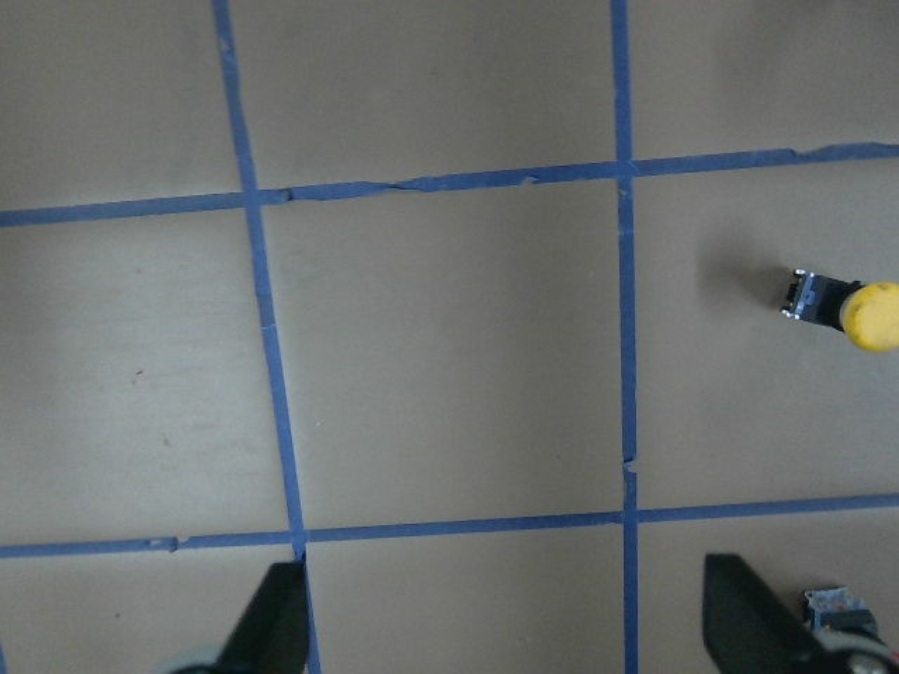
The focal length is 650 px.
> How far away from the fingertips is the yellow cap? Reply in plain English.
Straight-line range from the fingertips to the yellow cap: 0.299 meters.
